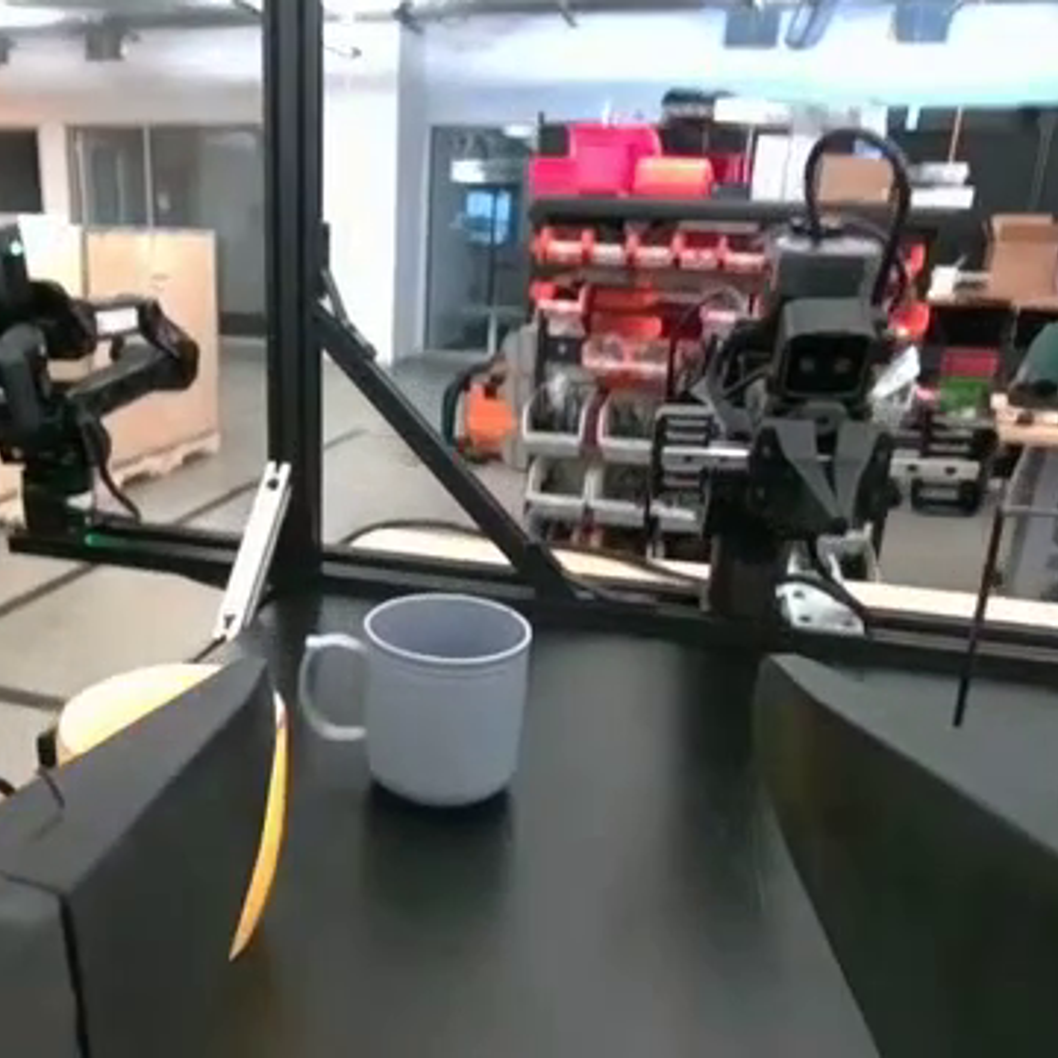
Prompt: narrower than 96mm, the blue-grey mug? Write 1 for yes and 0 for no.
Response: 0

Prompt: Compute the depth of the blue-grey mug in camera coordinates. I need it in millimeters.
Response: 458

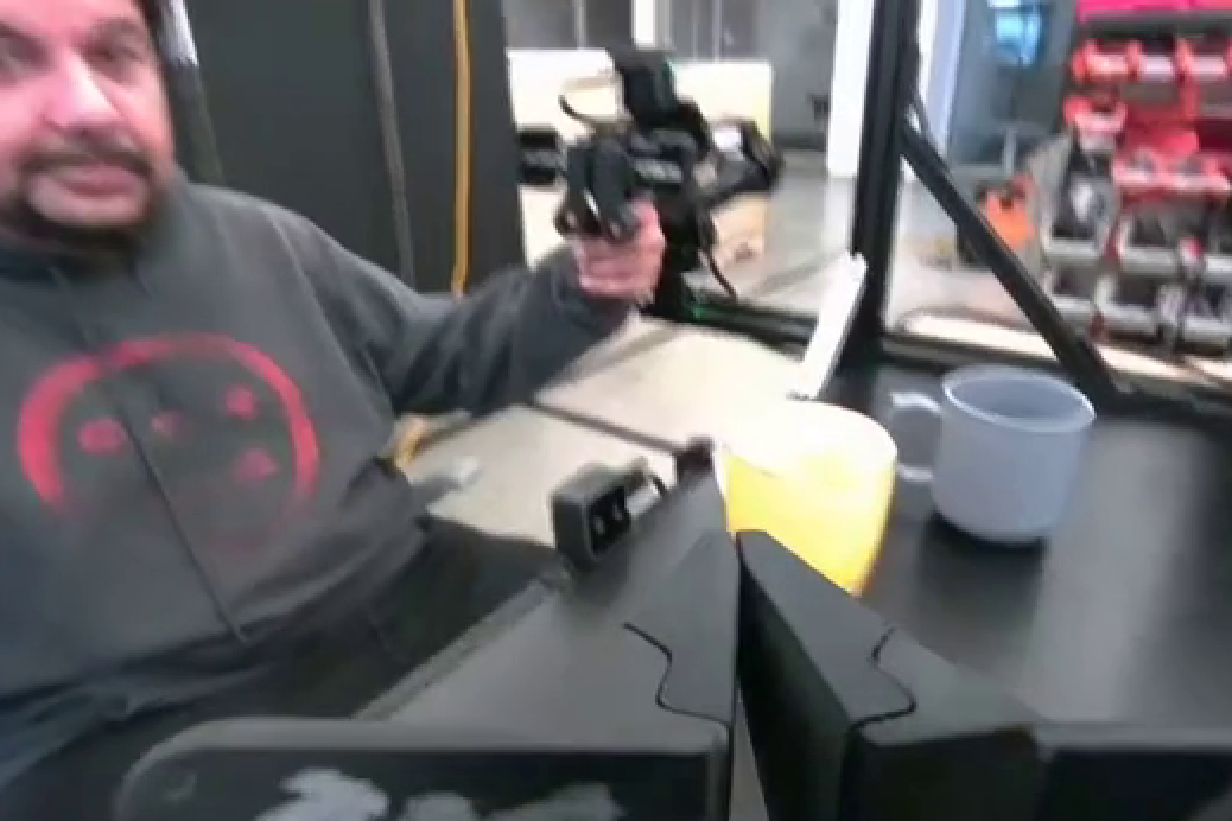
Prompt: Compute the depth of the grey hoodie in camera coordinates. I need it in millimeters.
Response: 563

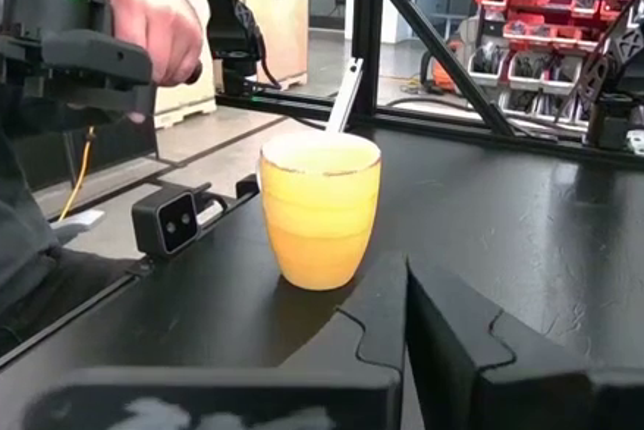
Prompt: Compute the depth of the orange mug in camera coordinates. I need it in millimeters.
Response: 314

